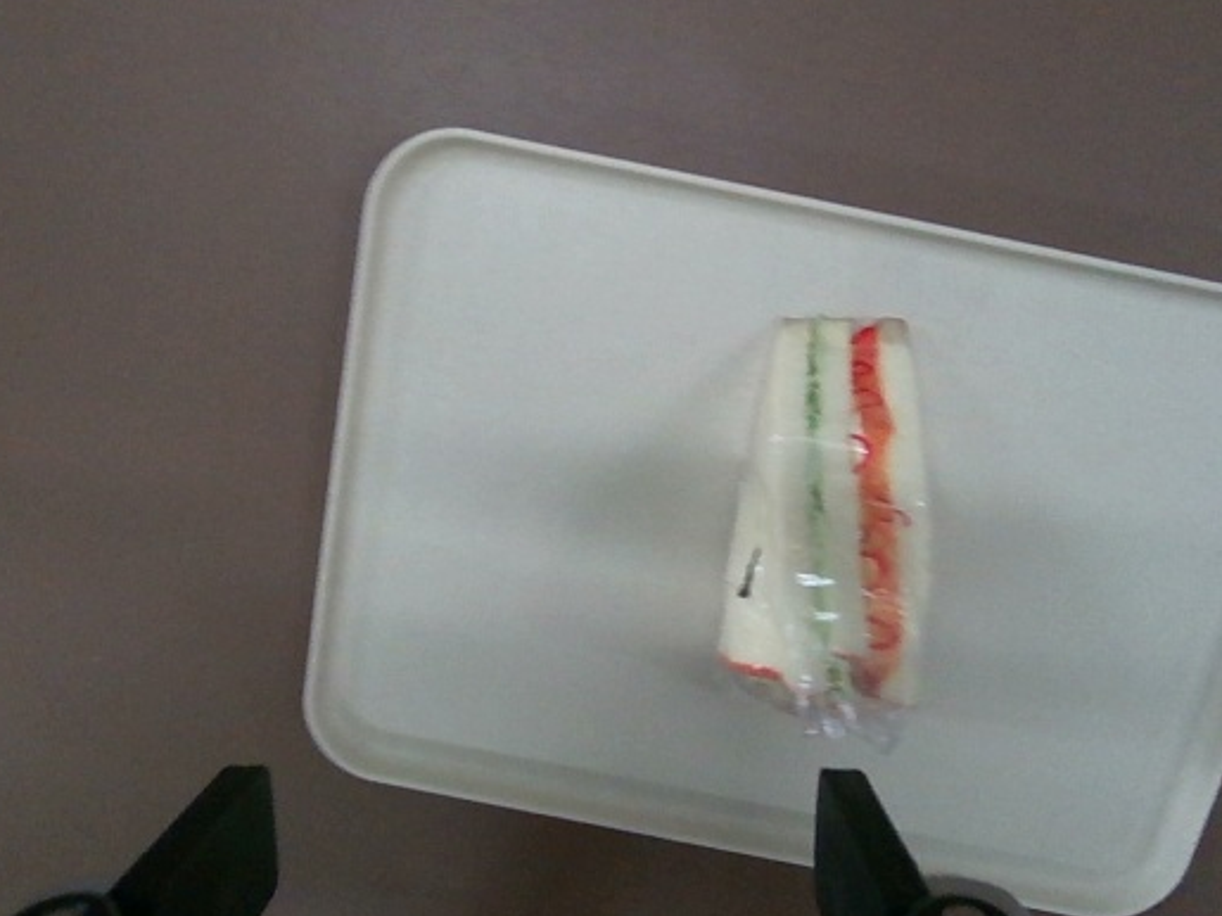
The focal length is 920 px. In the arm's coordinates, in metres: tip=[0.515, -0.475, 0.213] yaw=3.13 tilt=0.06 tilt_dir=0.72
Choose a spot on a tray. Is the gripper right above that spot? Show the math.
Tray: pixel (1144, 430)
Going straight down, the gripper lands at: (610, 509)
Gap right in the picture ≈ 0.206 m
Gap up in the picture ≈ 0.031 m
Picture right, in the arm's axes = (cos(yaw), sin(yaw)) = (cos(3.13), sin(3.13)) = (-1.000, 0.012)
Picture up, in the arm's axes = (-sin(yaw), cos(yaw)) = (-0.012, -1.000)
Move = gap right × picture right + gap up × picture up = 0.206 × (-1.000, 0.012) + 0.031 × (-0.012, -1.000) = (-0.206, -0.029) m
Target = tip + move = (0.515, -0.475) + (-0.206, -0.029) = (0.309, -0.504) m
Distance to move = √((-0.206)² + (-0.029)²) = 0.208 m
Lined up (within 0.02 m)? 0.208 ≥ 0.02, so no
